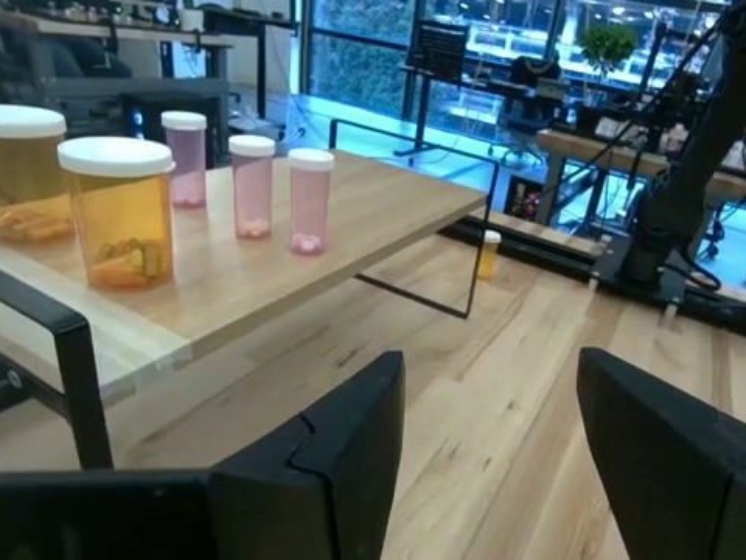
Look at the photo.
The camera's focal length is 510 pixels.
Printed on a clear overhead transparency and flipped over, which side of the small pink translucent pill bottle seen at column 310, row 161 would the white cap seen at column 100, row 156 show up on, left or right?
right
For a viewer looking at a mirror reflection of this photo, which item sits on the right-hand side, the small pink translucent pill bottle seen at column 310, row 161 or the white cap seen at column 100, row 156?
the white cap
